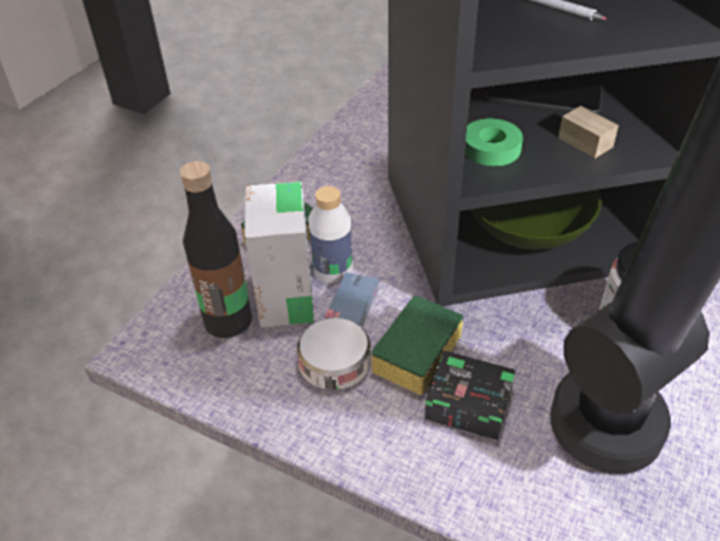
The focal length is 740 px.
### For this image, determine the depth of the bottle at (331, 236). Tell me briefly.
I'd estimate 90.6 cm.

### How much distance separates the camera from the spot at pixel (220, 197)? Tell me briefly.
221.2 cm, roughly.

### What distance separates the block at (588, 131) from the camera? Tell me briefly.
Looks like 84.6 cm.

### From where this photo was taken, how far away is the phone at (548, 95)? Tell me briefly.
About 94.2 cm.

### What's the z-distance of the can at (334, 353) from the camera? Tell me briefly.
83.5 cm, roughly.

